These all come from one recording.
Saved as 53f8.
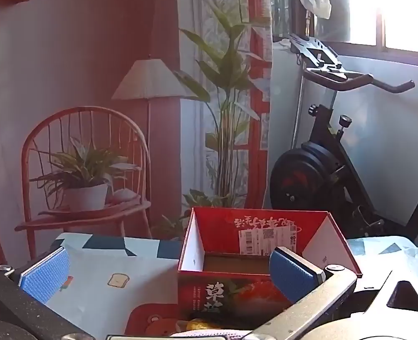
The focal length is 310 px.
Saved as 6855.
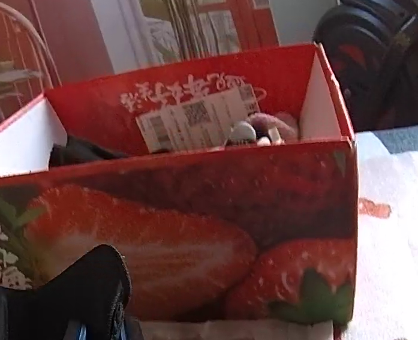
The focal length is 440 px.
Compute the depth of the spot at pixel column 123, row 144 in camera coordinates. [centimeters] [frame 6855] approx. 49.9 cm
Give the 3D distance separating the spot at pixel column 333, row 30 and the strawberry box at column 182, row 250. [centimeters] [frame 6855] approx. 107.2 cm
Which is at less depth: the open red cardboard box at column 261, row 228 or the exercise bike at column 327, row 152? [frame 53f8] the open red cardboard box
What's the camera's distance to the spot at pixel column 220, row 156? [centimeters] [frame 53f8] approx. 114.6 cm
